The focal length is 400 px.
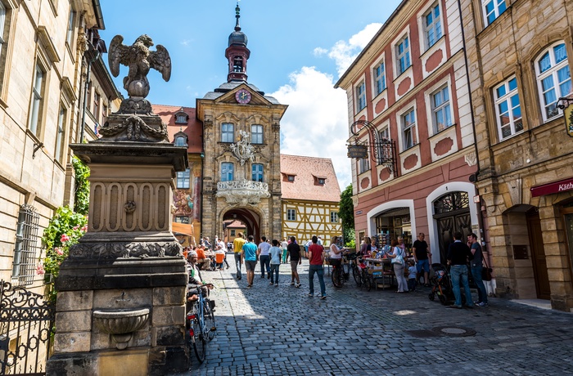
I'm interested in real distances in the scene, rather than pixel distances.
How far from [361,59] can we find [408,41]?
340 cm

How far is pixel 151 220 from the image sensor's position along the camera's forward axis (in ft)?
16.9

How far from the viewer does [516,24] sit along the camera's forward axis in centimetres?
991

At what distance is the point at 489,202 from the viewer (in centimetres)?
1044

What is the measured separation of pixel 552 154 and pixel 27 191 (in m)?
12.2

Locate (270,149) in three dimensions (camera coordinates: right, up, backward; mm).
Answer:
(-1330, 3240, -33281)

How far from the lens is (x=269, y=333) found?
21.6 ft

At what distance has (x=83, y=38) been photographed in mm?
15008

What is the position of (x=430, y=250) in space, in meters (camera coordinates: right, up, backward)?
(4.67, -2.02, -12.91)

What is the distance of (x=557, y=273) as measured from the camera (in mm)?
8445

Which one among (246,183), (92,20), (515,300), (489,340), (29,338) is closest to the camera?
(29,338)

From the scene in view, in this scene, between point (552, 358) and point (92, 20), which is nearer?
point (552, 358)

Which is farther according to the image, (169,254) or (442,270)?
(442,270)

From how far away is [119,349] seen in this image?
4.52m

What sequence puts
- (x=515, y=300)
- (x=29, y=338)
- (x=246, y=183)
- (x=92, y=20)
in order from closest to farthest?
(x=29, y=338)
(x=515, y=300)
(x=92, y=20)
(x=246, y=183)

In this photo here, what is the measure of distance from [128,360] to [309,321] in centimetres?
379

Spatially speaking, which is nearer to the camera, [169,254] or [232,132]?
[169,254]

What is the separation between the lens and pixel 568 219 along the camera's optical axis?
8414mm

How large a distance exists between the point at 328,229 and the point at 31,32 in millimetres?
30252

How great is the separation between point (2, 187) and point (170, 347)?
6.18 m

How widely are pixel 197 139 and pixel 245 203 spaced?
747cm

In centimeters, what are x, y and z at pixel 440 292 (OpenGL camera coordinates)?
(357, -242, -925)

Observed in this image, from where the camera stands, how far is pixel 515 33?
9.94m
